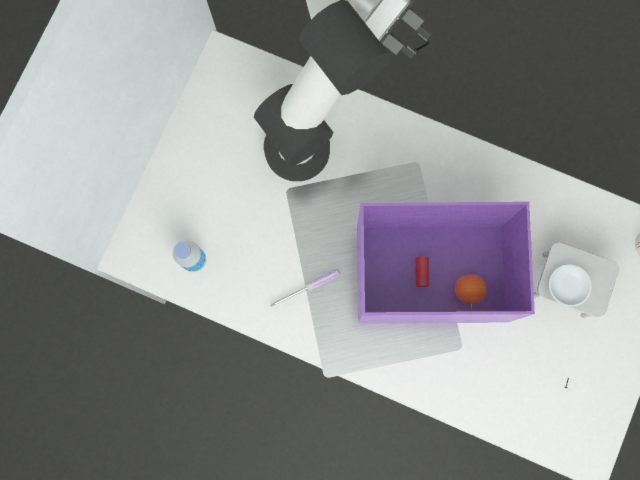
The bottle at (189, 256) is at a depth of 155 centimeters.
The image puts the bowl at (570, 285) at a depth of 154 centimeters.
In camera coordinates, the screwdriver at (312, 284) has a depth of 163 centimeters.
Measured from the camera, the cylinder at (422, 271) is 162 centimeters away.
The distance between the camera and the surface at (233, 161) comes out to 169 centimeters.
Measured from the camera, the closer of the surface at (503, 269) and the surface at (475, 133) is the surface at (503, 269).
